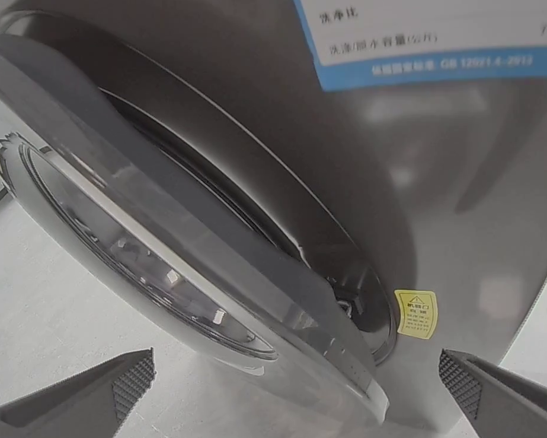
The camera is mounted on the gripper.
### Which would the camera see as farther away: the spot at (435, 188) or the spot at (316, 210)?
The spot at (316, 210).

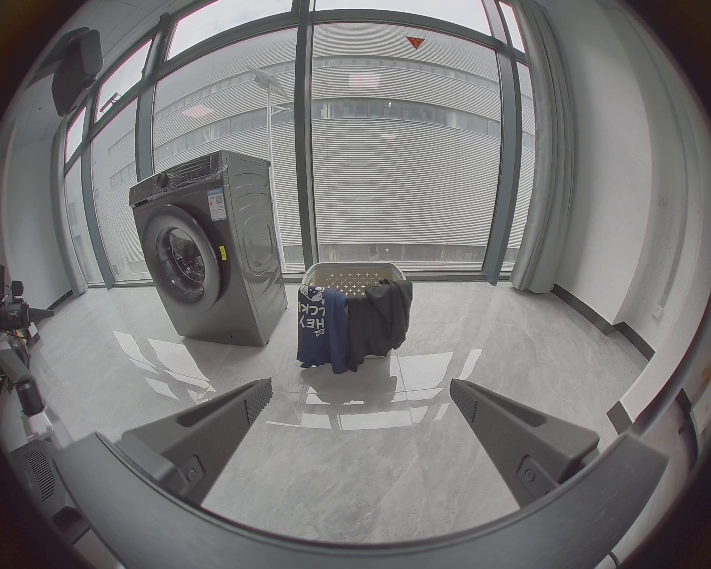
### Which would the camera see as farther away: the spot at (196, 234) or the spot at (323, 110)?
The spot at (323, 110).

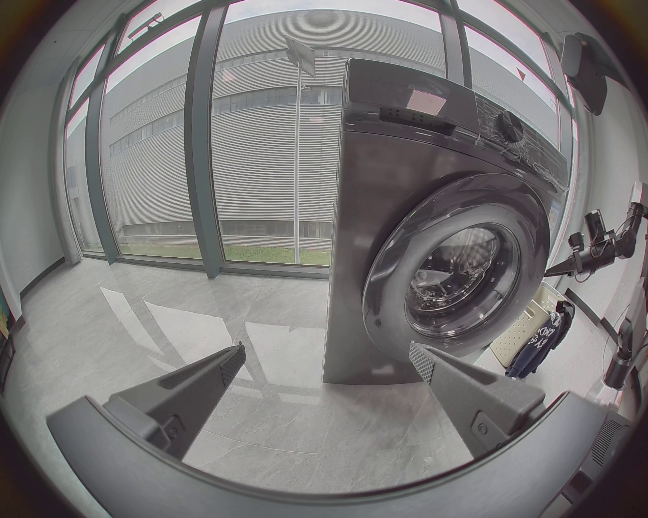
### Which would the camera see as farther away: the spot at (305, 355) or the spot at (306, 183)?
The spot at (306, 183).

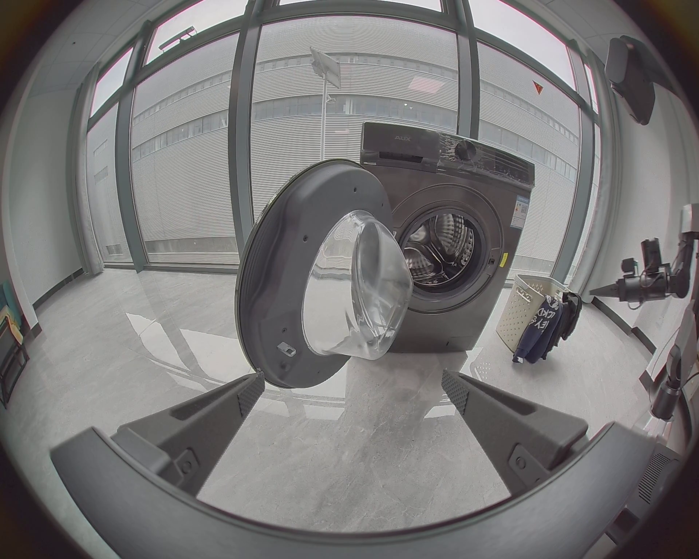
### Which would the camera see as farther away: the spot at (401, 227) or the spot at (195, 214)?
The spot at (195, 214).

